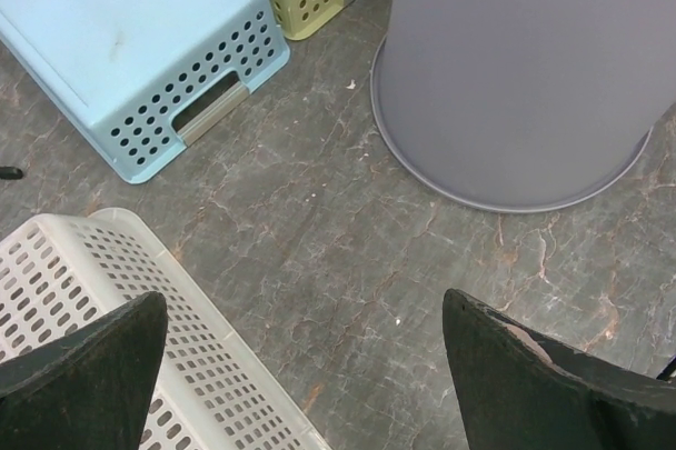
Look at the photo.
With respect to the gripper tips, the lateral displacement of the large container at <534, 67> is 5.0 in right.
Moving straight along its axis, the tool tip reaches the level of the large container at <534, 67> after 6.3 in.
